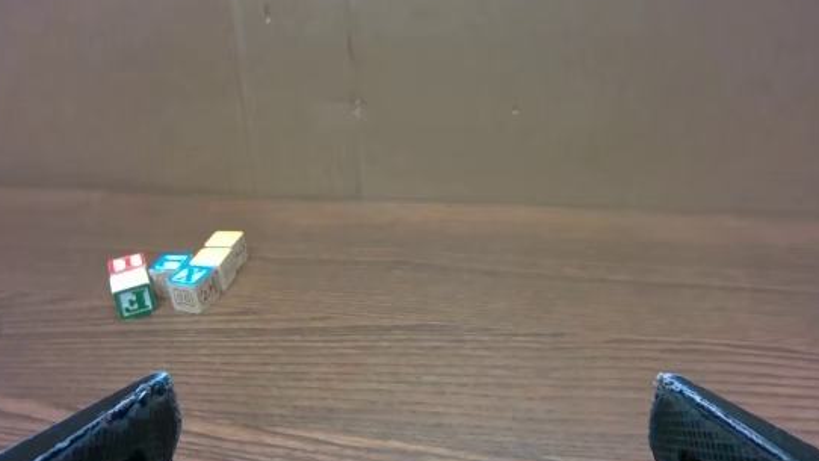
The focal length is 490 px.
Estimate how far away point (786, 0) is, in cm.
48.8
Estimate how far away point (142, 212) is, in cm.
63.6
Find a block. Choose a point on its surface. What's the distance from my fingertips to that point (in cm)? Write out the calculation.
Where the fingertips would meet: at (410, 401), depth ≈ 9.5 cm
Block: at (192, 284), depth ≈ 42.0 cm
Forward = object depth - fingertip depth = 42.0 - 9.5 = 32.5 cm
Right of the fingertips ≈ -18.8 cm
Down from the fingertips ≈ 1.9 cm
Total distance = √(forward² + right² + down²) = √(32.5² + (-18.8)² + 1.9²) = 37.6 cm
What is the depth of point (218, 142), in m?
0.650
